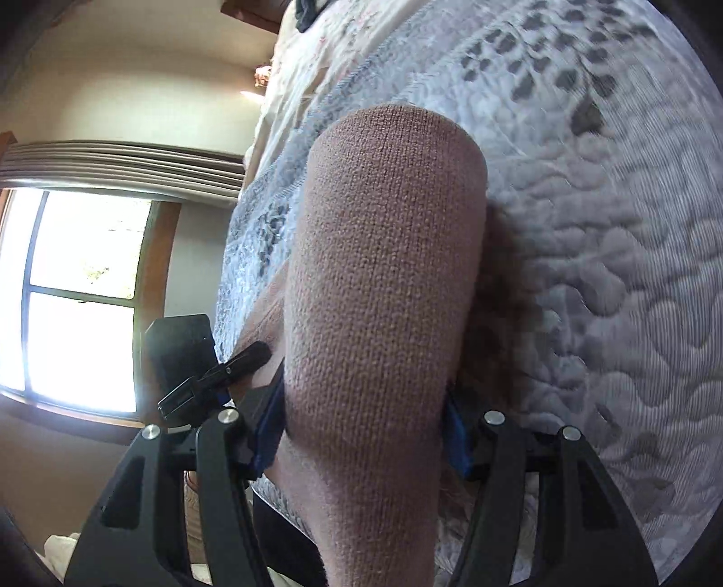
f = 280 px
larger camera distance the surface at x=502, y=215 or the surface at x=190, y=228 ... surface at x=190, y=228
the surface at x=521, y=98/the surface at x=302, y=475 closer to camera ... surface at x=302, y=475
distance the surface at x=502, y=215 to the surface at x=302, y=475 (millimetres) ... 174
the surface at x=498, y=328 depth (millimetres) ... 143
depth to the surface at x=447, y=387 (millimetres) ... 95
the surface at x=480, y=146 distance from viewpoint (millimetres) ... 167
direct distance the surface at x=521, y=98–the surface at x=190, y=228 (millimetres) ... 1629
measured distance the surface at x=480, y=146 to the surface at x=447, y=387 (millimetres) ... 168
